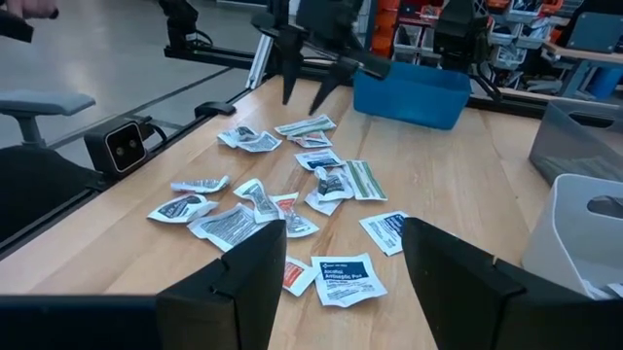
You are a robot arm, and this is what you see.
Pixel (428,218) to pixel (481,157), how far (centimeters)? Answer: 18.3
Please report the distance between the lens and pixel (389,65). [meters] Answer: 0.373
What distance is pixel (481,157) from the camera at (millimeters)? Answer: 442
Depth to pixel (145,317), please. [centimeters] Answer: 3.5
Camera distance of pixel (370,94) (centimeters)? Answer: 51.7
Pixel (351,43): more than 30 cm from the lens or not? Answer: Yes
